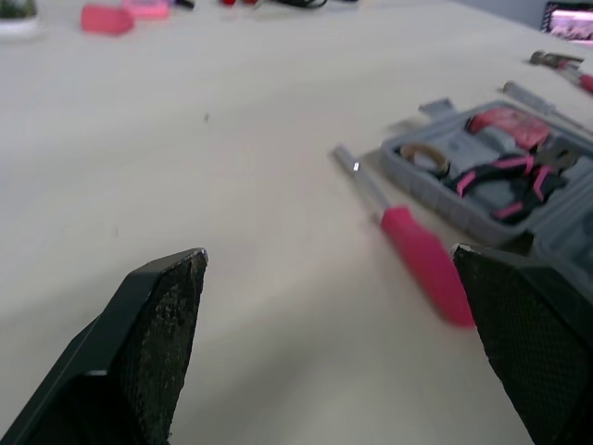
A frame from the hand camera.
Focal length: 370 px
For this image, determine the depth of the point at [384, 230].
232 mm
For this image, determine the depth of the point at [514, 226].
227 mm
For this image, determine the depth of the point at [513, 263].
79 mm
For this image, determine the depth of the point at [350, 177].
267 mm
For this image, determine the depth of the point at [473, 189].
262 mm
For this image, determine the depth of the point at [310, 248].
215 mm
